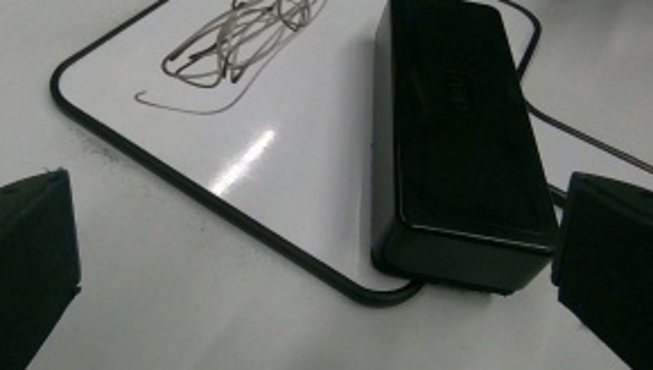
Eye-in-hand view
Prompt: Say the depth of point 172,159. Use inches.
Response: 6.8

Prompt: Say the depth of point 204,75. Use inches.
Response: 7.9

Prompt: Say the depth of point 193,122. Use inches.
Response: 7.3

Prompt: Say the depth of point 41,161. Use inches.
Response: 6.5

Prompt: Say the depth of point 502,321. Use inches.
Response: 6.6

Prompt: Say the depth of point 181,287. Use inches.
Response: 5.9

